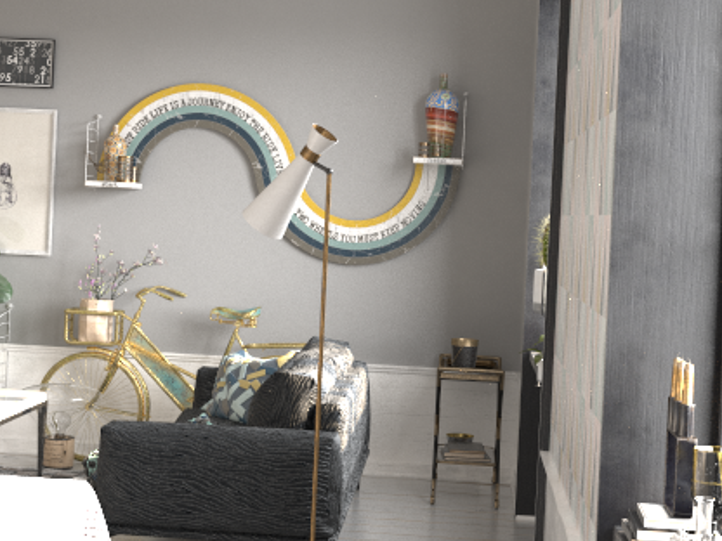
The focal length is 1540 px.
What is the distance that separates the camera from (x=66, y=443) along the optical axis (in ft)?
26.1

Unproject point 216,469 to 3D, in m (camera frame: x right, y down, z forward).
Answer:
(-0.53, 0.72, 5.61)

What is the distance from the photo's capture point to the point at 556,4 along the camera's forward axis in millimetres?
7202

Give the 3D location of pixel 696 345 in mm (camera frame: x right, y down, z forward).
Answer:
(684, 153, 3157)

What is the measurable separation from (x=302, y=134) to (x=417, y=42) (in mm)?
791

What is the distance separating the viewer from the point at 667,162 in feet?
10.3

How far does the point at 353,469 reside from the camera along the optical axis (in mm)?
6614

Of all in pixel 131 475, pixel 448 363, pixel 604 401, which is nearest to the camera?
pixel 604 401

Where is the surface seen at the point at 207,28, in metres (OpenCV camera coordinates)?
(-0.84, -1.32, 8.31)

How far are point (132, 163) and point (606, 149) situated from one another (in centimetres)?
477

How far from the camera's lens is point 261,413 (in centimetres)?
595

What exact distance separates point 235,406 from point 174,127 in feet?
6.26

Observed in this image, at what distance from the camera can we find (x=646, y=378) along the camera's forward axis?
3.17 meters

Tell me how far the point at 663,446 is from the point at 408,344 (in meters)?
5.13

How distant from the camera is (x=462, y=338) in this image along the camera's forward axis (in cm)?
771

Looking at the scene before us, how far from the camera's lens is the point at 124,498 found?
18.5 ft

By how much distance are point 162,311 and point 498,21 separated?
240cm

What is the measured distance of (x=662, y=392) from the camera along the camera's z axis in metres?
3.17

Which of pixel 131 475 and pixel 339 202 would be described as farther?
pixel 339 202

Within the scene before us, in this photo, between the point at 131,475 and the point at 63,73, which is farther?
the point at 63,73

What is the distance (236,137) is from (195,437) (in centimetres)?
295

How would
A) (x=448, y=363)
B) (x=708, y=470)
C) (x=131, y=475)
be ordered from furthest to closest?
(x=448, y=363), (x=131, y=475), (x=708, y=470)
